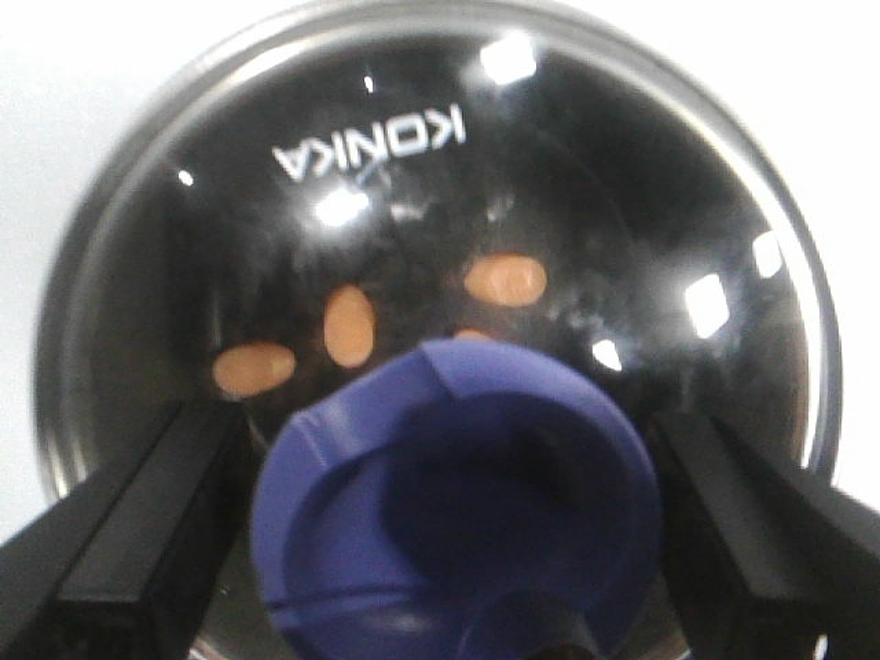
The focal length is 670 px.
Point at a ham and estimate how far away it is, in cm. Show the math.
Position in the image: (508, 279)
Endpoints: (465, 280), (546, 280)
Apparent size = 546 - 465 = 81 px
True size ~ 2.7 cm
Distance = focal length * true size / apparent size = 670 * 2.7 / 81 = 22.3 cm
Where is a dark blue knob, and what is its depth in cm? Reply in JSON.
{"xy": [461, 502], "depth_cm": 9.9}
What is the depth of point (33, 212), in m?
0.22
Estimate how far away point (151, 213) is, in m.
0.14
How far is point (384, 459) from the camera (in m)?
0.10
